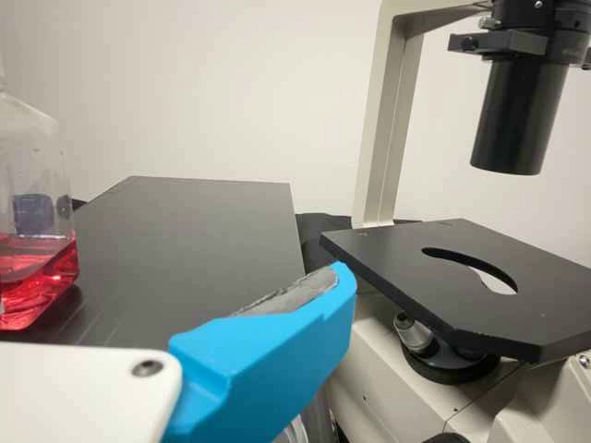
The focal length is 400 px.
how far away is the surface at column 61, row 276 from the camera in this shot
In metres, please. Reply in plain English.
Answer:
0.283 m.
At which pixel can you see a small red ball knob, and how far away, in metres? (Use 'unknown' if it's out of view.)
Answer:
unknown
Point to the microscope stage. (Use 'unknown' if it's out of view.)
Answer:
column 462, row 277
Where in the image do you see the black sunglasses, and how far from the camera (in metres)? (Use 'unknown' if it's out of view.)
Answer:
unknown
